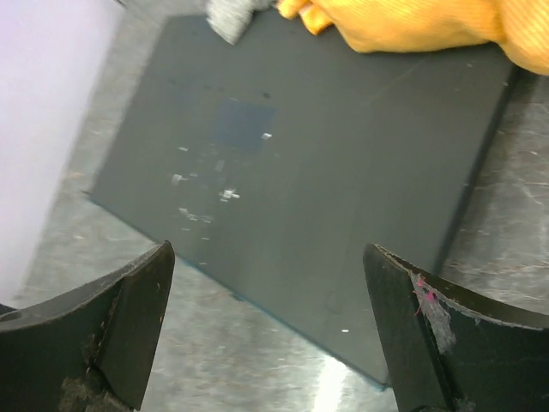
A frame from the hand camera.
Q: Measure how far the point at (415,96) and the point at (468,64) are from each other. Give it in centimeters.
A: 4.1cm or so.
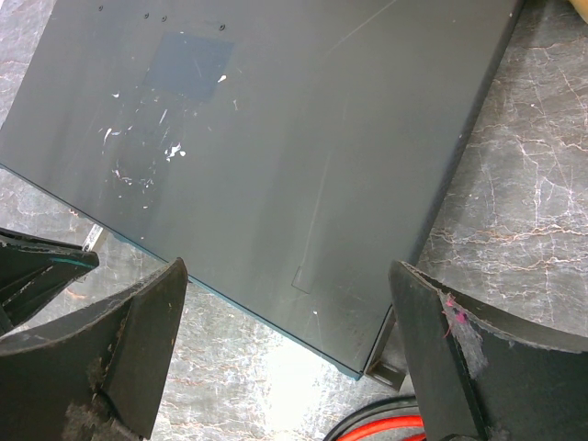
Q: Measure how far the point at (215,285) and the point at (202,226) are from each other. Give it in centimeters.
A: 4.3cm or so.
